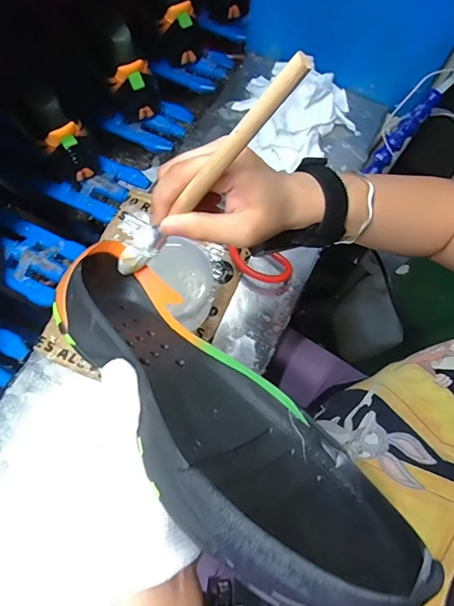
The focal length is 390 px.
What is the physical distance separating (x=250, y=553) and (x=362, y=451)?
13.5cm

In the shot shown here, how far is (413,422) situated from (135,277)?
218 millimetres

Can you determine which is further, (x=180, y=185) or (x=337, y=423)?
(x=337, y=423)

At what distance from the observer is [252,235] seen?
0.25m

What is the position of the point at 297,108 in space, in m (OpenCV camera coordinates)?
(0.097, -0.268, 0.537)

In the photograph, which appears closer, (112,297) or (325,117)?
(112,297)

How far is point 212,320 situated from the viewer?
44.9cm

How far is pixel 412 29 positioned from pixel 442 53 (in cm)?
5.1

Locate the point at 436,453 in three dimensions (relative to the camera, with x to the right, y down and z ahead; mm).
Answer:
(111, 80, 207)

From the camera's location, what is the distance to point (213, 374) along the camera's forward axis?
253 millimetres

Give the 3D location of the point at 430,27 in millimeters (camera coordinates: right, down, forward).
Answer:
(256, -345, 489)

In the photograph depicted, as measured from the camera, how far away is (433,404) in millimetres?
225

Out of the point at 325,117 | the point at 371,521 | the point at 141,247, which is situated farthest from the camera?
the point at 325,117

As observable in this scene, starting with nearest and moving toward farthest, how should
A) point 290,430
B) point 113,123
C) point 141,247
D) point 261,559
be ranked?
point 261,559, point 290,430, point 141,247, point 113,123

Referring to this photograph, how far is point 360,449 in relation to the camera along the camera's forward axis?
9.60 inches

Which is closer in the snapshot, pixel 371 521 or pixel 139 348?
pixel 371 521

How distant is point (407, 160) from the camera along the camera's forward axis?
2.094 feet

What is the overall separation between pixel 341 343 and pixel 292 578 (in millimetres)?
1216

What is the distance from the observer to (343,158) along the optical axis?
0.56m

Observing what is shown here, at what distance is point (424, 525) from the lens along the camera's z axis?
18.6 centimetres

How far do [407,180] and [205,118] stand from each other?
338mm

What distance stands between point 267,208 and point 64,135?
13.19 inches

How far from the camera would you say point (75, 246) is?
0.53 metres
